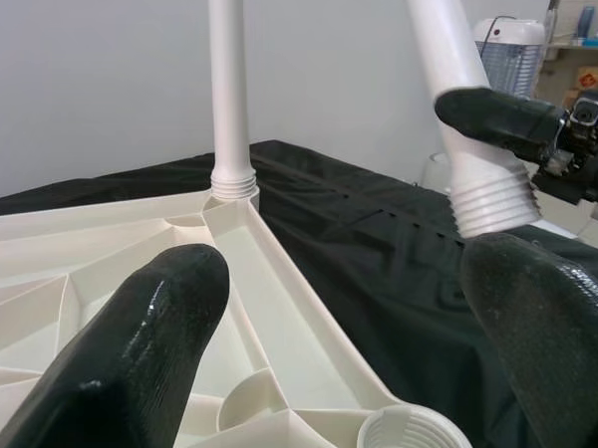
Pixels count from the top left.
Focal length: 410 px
The camera sees the spot at pixel (298, 375) at a depth of 24.8 cm.
The camera sees the spot at pixel (313, 363) at a depth of 25.5 cm.
The camera sees the spot at pixel (341, 430) at a depth of 20.2 cm.
